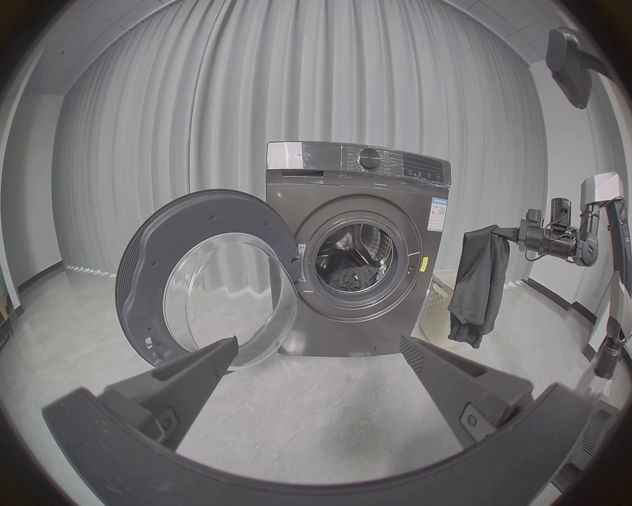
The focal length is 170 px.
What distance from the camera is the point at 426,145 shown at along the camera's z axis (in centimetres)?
90.0

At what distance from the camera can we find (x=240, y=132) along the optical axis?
843mm

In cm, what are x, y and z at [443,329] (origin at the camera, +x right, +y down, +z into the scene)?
(62.9, 37.8, 68.5)

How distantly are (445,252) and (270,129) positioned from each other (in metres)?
1.49

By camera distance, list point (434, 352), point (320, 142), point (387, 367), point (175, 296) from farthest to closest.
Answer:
point (387, 367), point (320, 142), point (175, 296), point (434, 352)

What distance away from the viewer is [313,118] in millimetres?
832

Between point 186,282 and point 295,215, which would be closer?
point 186,282

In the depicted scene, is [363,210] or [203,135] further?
[203,135]

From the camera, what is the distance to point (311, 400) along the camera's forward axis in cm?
52.6

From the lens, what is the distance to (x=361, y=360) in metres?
0.71

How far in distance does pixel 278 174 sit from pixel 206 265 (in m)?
0.33

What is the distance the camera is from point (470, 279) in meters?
0.36

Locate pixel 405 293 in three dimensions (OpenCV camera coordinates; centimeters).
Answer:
(34.1, 15.4, 60.1)

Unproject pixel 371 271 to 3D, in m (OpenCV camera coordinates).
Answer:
(0.242, 0.082, 0.734)

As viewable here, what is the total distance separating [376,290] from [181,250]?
62.2cm

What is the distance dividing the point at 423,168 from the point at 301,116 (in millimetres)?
795

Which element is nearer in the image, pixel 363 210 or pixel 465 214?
pixel 363 210

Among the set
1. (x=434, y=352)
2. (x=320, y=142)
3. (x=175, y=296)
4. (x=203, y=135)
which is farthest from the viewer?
(x=203, y=135)

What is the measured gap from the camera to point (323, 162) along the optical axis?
451 millimetres

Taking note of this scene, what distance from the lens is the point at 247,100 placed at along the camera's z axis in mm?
759

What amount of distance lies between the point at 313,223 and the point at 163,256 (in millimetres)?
400

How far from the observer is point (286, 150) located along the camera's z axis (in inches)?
17.54

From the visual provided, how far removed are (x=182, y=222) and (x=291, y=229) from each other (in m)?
0.32
